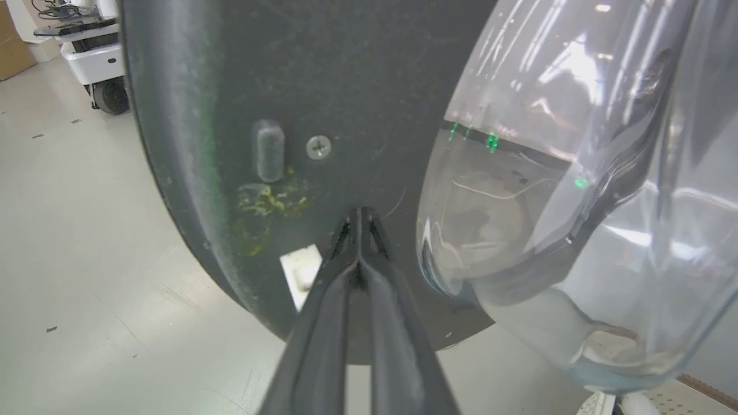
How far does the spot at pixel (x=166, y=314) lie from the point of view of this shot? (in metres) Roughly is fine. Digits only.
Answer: 0.58
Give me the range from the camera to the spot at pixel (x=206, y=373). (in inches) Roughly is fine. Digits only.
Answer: 20
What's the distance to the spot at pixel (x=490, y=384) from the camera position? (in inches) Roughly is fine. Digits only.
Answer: 19
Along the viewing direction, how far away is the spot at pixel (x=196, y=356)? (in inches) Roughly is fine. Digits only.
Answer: 21
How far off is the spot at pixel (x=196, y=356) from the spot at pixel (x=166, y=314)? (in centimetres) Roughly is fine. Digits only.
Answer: 12
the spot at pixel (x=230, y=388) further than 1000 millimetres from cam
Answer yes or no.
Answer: no
